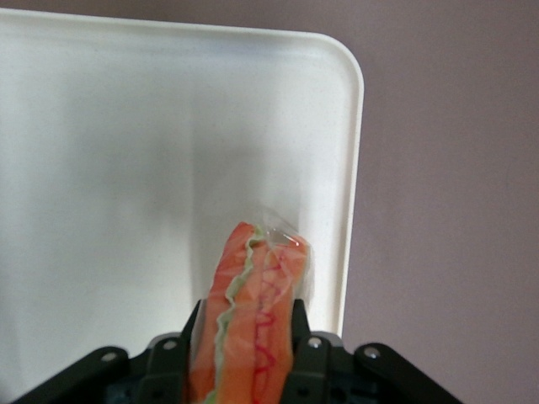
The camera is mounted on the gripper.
wrist-cam fingertip alignment to the sandwich at (253, 311): Right: 0.002 m and up: 0.009 m.
camera-to-sandwich at (253, 311) distance: 0.137 m.
